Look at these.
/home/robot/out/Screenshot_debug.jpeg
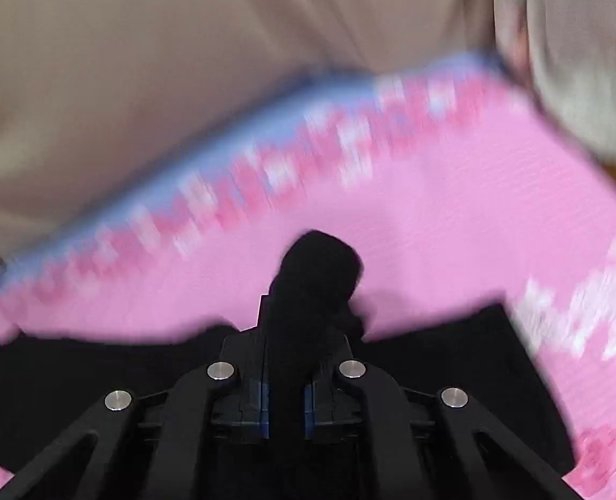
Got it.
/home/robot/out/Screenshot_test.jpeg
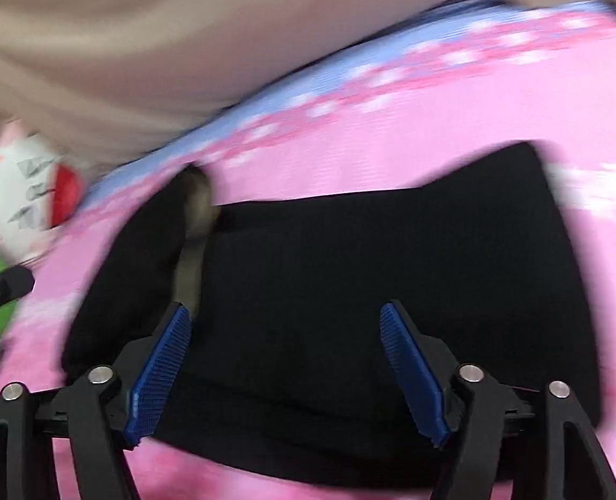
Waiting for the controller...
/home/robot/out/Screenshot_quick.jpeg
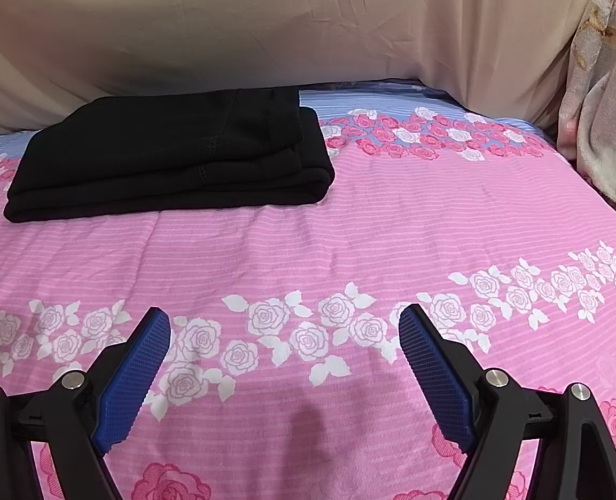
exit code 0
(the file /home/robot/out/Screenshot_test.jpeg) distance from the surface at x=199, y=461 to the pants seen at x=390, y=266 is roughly 18 centimetres
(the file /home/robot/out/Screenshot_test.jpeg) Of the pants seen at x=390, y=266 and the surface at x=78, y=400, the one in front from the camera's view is the surface at x=78, y=400.
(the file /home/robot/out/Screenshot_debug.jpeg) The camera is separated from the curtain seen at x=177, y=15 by 27 centimetres.
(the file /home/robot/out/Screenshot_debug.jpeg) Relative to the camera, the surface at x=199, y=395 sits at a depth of 7 centimetres.
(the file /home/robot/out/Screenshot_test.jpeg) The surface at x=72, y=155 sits 70 centimetres from the camera.
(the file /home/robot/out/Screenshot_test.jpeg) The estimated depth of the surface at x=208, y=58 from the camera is 44 centimetres.
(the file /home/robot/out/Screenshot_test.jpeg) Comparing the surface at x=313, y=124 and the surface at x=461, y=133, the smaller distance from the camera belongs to the surface at x=461, y=133.
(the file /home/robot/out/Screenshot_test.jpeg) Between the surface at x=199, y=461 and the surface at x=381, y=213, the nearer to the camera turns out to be the surface at x=199, y=461.
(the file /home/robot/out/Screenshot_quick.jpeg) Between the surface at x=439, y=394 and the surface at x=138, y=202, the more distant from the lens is the surface at x=138, y=202.
